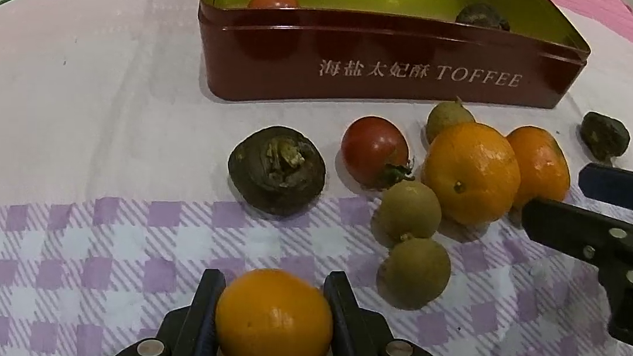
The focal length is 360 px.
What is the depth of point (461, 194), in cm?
12.2
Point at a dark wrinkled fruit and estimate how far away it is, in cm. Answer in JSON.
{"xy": [276, 167], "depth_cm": 13.0}
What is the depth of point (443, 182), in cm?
12.5
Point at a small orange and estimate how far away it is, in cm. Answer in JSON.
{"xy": [272, 320], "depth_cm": 8.7}
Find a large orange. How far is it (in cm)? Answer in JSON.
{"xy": [471, 167], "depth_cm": 11.8}
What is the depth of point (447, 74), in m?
0.16
